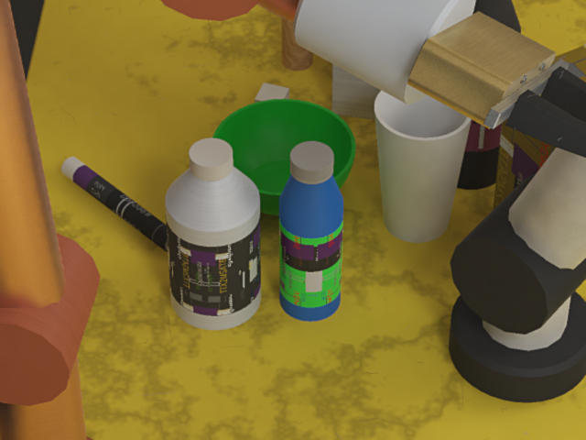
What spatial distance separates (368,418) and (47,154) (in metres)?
0.371

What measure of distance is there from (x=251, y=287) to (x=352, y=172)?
178mm

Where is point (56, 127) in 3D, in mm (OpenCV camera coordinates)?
(-193, -75, 1552)

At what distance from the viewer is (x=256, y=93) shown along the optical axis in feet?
5.197

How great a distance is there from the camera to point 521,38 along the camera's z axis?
103.0cm

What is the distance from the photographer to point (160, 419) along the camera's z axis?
1.331 meters

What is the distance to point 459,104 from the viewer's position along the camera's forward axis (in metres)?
0.969

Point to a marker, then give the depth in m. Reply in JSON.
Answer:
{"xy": [116, 201], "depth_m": 1.468}

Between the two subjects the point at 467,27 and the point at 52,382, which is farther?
the point at 52,382

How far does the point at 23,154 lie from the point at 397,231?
0.485 metres

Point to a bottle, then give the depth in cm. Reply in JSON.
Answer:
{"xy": [310, 236], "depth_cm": 133.8}

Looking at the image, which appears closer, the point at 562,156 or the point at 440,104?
the point at 562,156

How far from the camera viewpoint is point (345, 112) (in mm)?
1560

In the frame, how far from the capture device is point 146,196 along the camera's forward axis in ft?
4.902

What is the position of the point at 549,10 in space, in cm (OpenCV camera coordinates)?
(22.4, -18.3, 166.6)

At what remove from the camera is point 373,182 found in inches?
59.31

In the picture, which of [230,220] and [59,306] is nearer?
[59,306]

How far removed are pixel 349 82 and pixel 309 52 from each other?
7.2 cm

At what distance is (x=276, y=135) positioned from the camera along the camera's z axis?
1.518m
